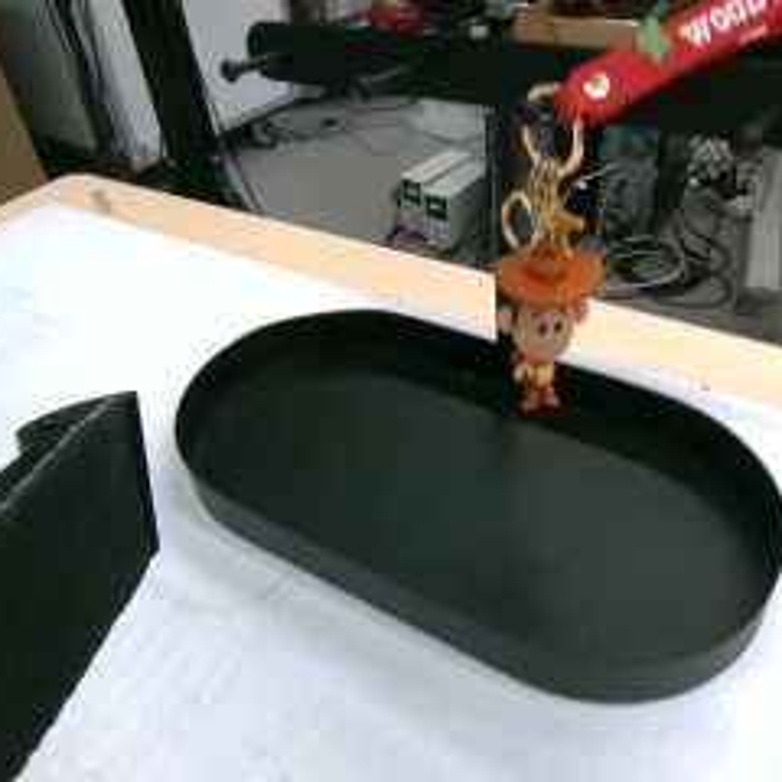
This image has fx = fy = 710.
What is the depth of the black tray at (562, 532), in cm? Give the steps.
Physical size ≈ 29.1 cm
Edges: (185, 402), (766, 596)
Size in pixels = sqrt((766 - 185)^2 + (596 - 402)^2) = 613 px
Depth = focal length * physical size / size in pixels = 710 * 29.1 / 613 = 33.7 cm
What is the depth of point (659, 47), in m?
0.22
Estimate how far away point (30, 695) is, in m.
0.07
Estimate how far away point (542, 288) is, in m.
0.26
